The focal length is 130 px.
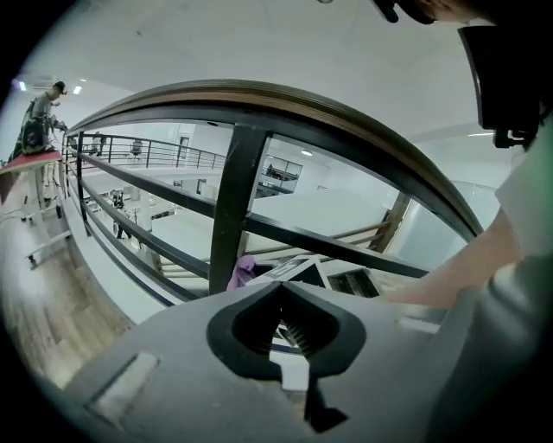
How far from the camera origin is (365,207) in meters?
1.608

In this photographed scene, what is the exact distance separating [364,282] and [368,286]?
0.356 ft

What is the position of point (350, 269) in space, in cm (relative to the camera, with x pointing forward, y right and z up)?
(177.1, 111.4, -77.7)

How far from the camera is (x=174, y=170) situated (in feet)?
12.529

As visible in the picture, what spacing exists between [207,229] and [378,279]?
8.987ft

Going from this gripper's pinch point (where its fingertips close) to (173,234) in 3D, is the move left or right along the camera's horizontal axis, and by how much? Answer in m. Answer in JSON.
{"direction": "left", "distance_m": 2.029}

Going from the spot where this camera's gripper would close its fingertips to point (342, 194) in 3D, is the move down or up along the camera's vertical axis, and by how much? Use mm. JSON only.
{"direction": "up", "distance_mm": 380}

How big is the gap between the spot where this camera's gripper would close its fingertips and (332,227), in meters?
1.783

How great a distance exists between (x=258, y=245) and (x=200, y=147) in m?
5.788

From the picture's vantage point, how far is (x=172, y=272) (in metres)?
2.320

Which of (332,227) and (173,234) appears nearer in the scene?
(332,227)

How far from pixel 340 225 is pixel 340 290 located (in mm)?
918

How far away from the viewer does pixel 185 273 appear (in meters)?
2.253

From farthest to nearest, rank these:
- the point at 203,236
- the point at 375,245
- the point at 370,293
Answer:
the point at 203,236
the point at 375,245
the point at 370,293

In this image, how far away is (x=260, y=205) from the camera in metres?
1.799

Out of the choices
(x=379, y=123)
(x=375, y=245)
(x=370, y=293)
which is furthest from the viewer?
(x=375, y=245)

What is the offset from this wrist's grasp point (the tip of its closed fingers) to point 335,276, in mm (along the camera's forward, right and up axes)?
(1675, 872, -821)

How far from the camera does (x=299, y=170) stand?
7044 mm

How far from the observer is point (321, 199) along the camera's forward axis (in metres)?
1.669

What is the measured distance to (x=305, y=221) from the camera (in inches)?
69.26

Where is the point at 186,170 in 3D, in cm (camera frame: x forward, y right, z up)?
(442.9, -365.5, 195.4)

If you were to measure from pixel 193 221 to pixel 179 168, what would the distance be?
12.156 ft

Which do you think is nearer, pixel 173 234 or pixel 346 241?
pixel 346 241

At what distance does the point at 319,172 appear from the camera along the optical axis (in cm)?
684.5

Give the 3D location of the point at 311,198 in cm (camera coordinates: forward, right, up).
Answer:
(168.7, 45.1, 26.8)

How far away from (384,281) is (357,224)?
0.995 metres

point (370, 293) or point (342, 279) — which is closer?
point (370, 293)
